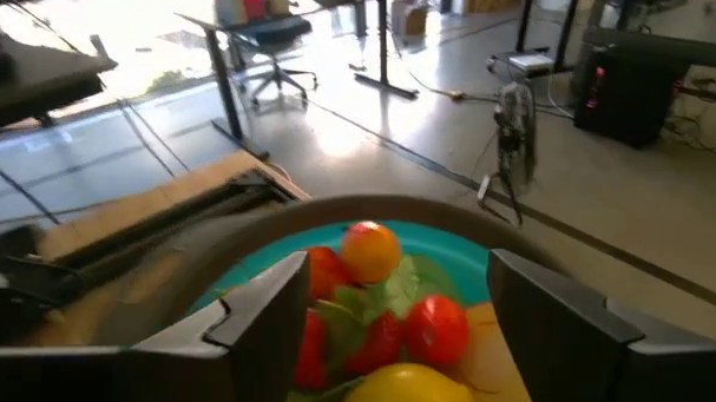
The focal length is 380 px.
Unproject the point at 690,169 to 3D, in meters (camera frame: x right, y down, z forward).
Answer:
(1.861, -0.178, 2.059)

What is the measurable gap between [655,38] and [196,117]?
311.9 centimetres

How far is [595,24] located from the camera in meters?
2.510

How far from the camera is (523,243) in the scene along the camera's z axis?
0.623ft

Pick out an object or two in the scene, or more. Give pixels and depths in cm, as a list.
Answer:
- bowl (380, 297): 17.3 cm

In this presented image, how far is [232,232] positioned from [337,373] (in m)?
0.094

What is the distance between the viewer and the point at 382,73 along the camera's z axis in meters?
3.225

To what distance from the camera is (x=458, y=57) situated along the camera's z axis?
3808 millimetres

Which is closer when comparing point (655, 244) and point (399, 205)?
point (399, 205)

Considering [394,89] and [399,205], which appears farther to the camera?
[394,89]

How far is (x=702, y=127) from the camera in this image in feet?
7.706

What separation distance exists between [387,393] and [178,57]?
11.973 feet

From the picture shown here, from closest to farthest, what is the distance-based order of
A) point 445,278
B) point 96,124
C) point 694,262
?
point 445,278, point 694,262, point 96,124

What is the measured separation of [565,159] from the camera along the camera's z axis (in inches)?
87.08

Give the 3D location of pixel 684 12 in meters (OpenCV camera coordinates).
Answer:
(2.523, -1.459, 2.839)

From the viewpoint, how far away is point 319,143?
252.9cm

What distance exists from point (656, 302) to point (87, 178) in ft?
9.661

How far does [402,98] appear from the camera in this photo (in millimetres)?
3044
